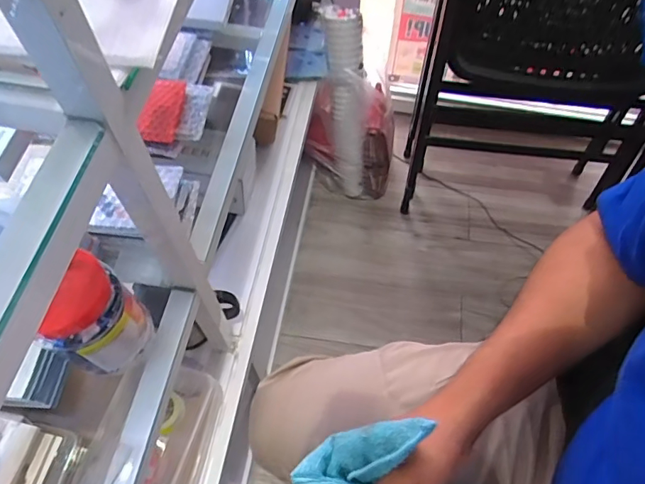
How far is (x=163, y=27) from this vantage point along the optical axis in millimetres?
314

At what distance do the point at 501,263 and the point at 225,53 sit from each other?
0.77 metres

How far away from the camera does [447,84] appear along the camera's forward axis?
100.6 centimetres

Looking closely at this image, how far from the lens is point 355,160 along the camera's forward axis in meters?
1.09

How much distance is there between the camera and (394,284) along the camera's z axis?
109.4 cm

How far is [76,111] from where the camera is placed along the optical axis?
28.4 cm

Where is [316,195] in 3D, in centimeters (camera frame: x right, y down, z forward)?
(-1.4, -12.0, 122.3)

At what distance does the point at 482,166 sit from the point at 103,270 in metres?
1.06

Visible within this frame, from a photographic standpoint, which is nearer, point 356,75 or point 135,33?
point 135,33

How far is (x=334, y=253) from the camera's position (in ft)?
3.72

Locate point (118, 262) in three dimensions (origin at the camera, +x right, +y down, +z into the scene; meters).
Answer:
(-0.220, 0.023, 0.521)

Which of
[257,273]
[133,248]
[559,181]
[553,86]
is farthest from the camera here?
[559,181]

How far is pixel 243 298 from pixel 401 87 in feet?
2.66

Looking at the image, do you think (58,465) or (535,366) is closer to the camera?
(535,366)

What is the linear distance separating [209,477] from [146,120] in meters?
0.48

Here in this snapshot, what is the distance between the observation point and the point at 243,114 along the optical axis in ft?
3.23

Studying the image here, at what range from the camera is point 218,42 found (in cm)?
67.1

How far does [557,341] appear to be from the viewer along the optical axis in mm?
391

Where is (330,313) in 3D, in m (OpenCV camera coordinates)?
(0.018, 0.160, 1.065)

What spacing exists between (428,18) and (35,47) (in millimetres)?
1029

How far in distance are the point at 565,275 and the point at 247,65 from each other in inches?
22.07

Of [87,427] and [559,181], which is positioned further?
[559,181]

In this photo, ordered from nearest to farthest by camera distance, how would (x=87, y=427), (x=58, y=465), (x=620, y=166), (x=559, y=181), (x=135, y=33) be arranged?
(x=135, y=33)
(x=58, y=465)
(x=87, y=427)
(x=620, y=166)
(x=559, y=181)
